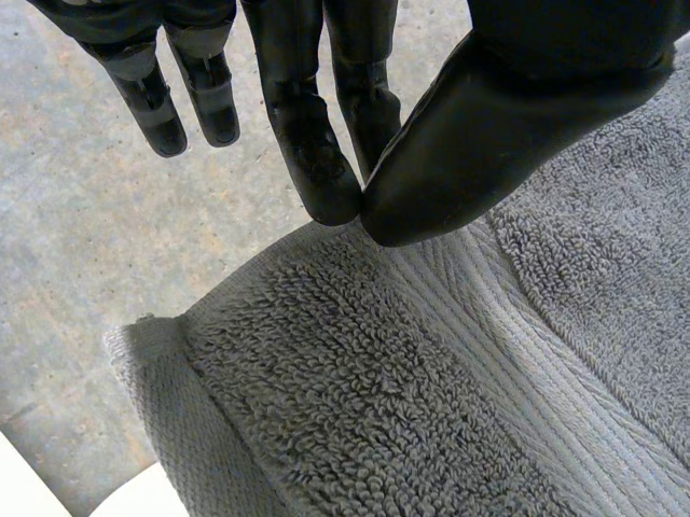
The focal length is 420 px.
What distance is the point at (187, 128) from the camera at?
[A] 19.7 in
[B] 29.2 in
A
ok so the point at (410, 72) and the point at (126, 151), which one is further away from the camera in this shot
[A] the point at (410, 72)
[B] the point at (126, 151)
A
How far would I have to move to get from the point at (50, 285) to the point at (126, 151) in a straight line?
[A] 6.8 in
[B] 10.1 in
A
